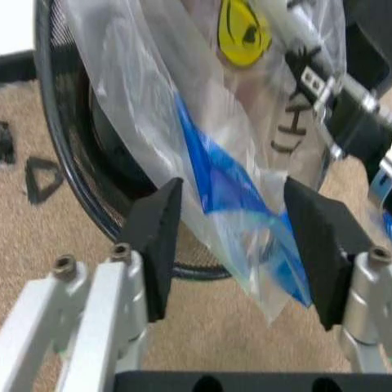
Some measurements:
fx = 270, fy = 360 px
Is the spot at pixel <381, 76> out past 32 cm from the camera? yes
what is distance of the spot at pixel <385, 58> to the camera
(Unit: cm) around 62.0 cm
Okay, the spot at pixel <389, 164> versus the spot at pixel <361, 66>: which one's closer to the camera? the spot at pixel <389, 164>
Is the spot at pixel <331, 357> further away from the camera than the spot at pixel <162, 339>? yes
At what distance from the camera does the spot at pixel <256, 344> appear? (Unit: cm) around 48.1 cm
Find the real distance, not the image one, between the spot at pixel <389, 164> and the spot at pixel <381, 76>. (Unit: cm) around 61.6 cm
